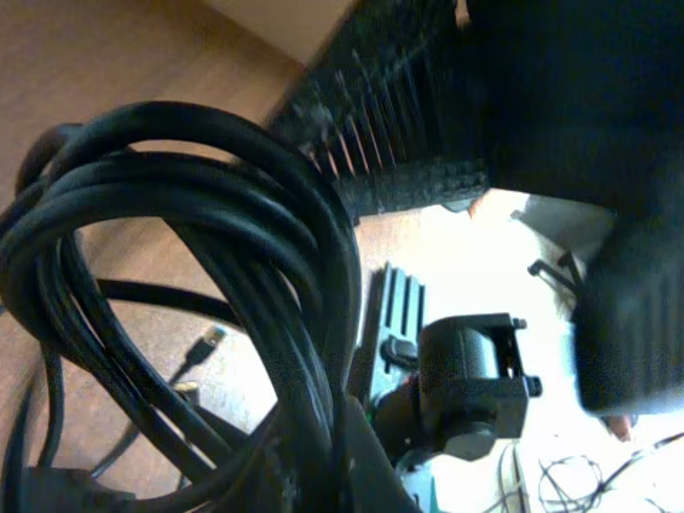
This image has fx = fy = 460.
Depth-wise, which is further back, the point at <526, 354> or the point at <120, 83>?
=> point at <120, 83>
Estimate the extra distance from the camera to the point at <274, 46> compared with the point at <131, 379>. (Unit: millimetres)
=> 633
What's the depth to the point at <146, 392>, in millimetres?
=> 116
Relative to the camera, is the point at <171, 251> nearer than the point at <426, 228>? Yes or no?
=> yes
